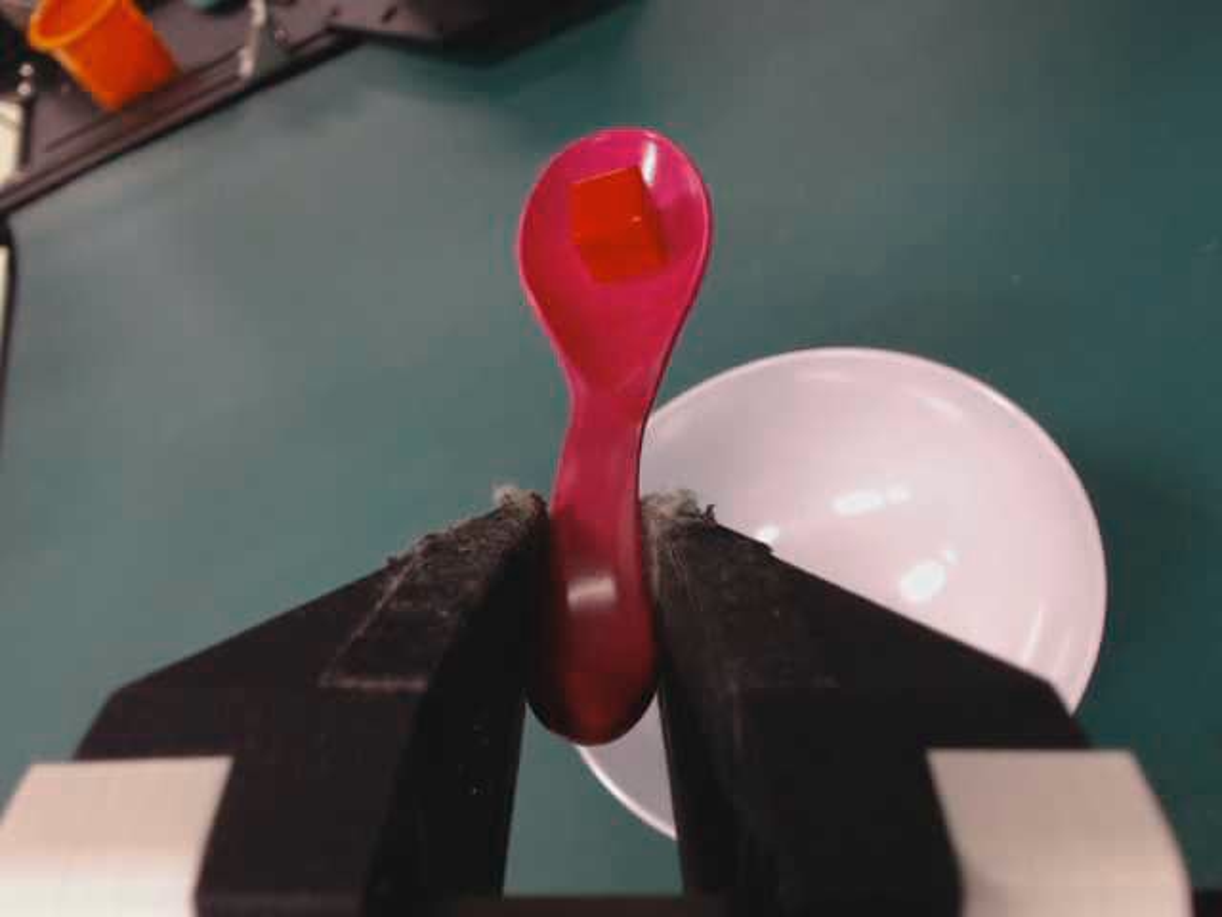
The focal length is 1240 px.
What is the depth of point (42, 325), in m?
0.65
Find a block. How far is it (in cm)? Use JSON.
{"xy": [617, 228], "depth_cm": 17.9}
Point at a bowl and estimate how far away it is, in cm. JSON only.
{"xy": [888, 476], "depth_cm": 39.5}
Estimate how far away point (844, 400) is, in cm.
38.9
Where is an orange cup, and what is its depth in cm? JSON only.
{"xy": [104, 39], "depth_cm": 69.1}
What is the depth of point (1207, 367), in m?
0.40
